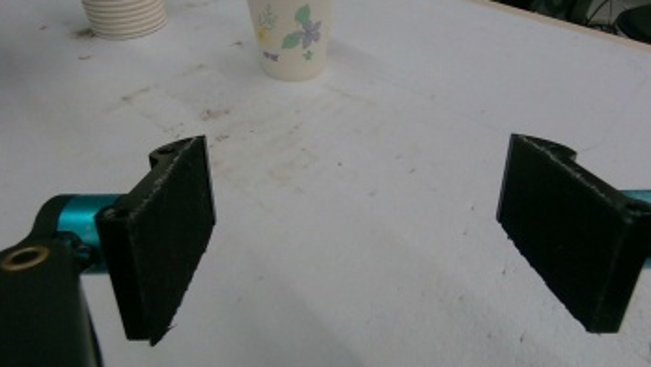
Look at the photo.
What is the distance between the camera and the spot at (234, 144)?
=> Estimated at 26.7 centimetres.
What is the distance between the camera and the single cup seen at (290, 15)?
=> Estimated at 28.5 centimetres.
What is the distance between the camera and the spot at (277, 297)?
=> Estimated at 18.6 centimetres.
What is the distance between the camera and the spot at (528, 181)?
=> Estimated at 10.0 centimetres.
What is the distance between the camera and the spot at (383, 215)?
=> Estimated at 22.2 centimetres.
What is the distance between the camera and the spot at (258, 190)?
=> Estimated at 23.6 centimetres.
